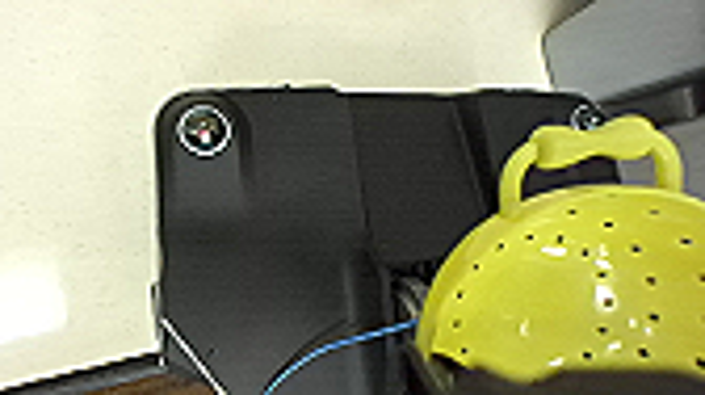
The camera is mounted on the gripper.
[INFO] camera range to pixel (98,216): 25.1 in
[INFO] camera range to pixel (77,52): 25.9 in
[INFO] camera range to pixel (300,233): 16.8 in
[INFO] camera range to pixel (325,144): 17.9 in
[INFO] camera range to pixel (497,140): 20.9 in
[INFO] camera range to pixel (253,186): 16.8 in
[INFO] viewer distance to pixel (316,346): 15.8 in
[INFO] distance pixel (325,144) to pixel (77,52): 20.6 in
